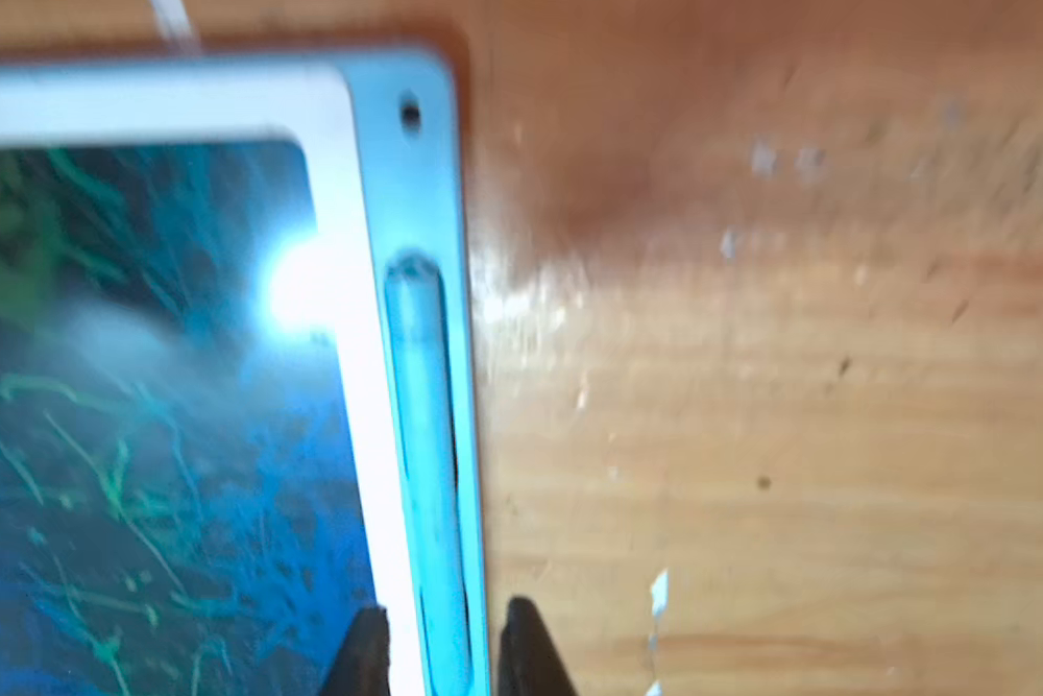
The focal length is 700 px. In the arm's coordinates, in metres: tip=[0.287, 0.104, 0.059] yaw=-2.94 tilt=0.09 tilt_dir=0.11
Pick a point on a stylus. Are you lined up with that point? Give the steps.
Stylus: pixel (416, 307)
Going straight down, the gripper lands at: (477, 423)
Error right in the image ≈ -0.011 m
Error up in the image ≈ 0.025 m
Image right, in the arm's axes = (cos(yaw), sin(yaw)) = (cos(-2.94), sin(-2.94)) = (-0.980, -0.200)
Image up, in the arm's axes = (-sin(yaw), cos(yaw)) = (0.200, -0.980)
Move = error right × image right + error up × image up = -0.011 × (-0.980, -0.200) + 0.025 × (0.200, -0.980) = (0.016, -0.022) m
New position = tip + move = (0.287, 0.104) + (0.016, -0.022) = (0.303, 0.082) m
Length of the move = √(0.016² + (-0.022)²) = 0.027 m
Lined up (within 0.02 m)? 0.027 ≥ 0.02, so no
